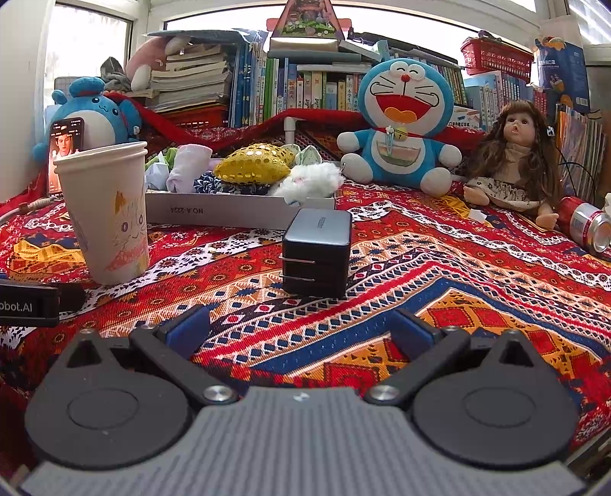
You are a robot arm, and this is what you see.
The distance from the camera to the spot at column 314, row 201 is 26.1 cm.
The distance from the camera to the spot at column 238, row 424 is 4.6 cm.
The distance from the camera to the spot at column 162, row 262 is 20.9 cm.
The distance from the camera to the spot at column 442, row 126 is 42.0 cm.
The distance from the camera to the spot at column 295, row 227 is 18.7 cm.
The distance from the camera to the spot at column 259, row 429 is 4.6 cm.
